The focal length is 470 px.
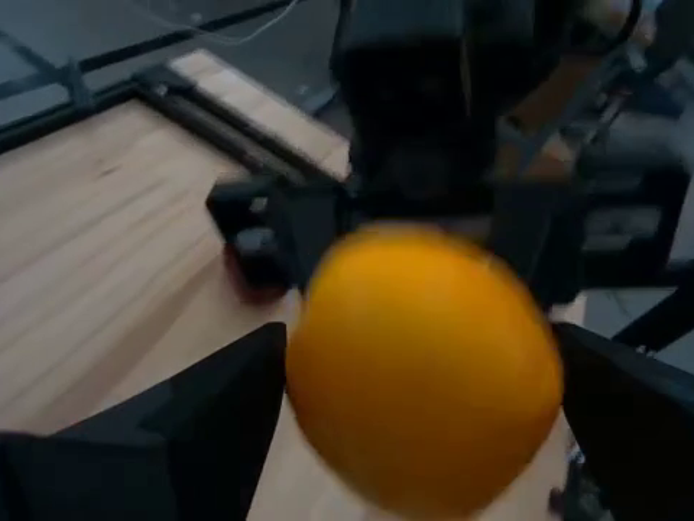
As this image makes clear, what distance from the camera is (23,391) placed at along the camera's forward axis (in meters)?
0.396

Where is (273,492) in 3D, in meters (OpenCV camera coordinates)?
(-0.063, 0.201, 0.408)

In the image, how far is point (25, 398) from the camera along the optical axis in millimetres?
394

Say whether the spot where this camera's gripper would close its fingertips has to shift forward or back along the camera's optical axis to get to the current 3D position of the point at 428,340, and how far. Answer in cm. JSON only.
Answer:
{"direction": "back", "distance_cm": 2.9}

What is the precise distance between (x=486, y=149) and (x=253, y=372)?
13.7 centimetres

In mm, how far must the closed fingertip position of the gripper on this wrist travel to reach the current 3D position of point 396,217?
93

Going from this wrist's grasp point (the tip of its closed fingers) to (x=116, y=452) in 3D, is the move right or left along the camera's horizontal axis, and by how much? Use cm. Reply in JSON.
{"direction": "left", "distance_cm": 4.4}

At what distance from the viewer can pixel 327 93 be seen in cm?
249.3

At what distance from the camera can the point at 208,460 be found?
6.9 centimetres

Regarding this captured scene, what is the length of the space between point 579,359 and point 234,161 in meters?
0.630

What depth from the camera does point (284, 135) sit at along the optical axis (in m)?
0.744

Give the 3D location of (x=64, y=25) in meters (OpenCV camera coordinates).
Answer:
(-1.235, -1.030, 2.140)

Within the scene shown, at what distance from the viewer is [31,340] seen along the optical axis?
16.66 inches

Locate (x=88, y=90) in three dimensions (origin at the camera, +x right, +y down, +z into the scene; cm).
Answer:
(-32.8, -21.7, 62.0)

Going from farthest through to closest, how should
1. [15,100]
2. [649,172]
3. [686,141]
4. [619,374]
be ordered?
[686,141] > [15,100] > [649,172] > [619,374]

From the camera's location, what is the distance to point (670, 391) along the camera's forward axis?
0.220 ft

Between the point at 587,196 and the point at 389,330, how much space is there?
0.106 metres

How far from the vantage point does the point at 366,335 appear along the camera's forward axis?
3.28 inches

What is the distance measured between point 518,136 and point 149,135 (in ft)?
6.528

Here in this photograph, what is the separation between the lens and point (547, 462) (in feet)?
1.714

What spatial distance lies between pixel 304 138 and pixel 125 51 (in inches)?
72.10

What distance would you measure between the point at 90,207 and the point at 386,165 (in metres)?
0.456

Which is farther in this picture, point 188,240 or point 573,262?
point 188,240

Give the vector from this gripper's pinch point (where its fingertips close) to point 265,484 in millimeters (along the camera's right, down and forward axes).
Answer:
(-89, 175, 302)

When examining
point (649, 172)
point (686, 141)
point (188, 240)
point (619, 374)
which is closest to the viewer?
point (619, 374)

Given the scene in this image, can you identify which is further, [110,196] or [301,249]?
[110,196]

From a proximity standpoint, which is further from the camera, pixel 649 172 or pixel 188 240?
pixel 188 240
